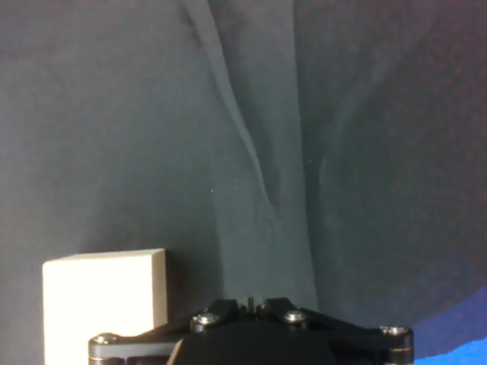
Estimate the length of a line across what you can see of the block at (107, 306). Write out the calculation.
Actual size ≈ 7.0 cm
Edge pixels: (43, 310), (165, 304)
Size in the image = √((165 − 43)² + (310 − 304)²) = 122 px
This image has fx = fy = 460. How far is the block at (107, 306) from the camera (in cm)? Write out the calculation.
Distance from the camera = focal length × actual size ÷ size in the image = 460 × 7.0 ÷ 122 = 26.4 cm
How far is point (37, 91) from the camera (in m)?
0.33
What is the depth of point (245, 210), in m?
0.33
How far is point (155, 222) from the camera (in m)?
0.32
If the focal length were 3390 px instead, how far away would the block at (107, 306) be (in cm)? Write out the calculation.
Distance from the camera = focal length × actual size ÷ size in the image = 3390 × 7.0 ÷ 122 = 194.5 cm
